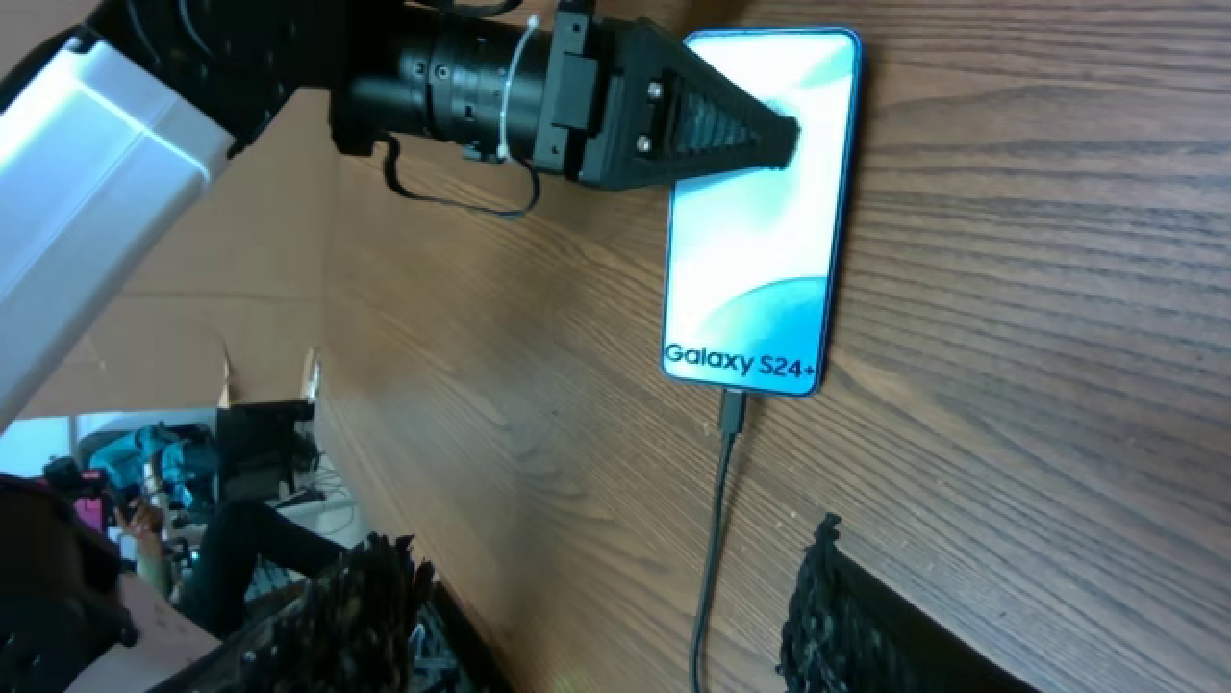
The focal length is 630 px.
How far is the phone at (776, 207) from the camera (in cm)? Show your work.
Actual size ≈ 8.1 cm
Edge pixels: (671, 197), (844, 214)
Apparent size = √((844 − 671)² + (214 − 197)²) = 174 px
Distance from the camera = focal length × actual size / apparent size = 630 × 8.1 / 174 = 29.3 cm
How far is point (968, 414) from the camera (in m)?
0.24
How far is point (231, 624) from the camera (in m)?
1.78
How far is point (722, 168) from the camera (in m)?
0.26
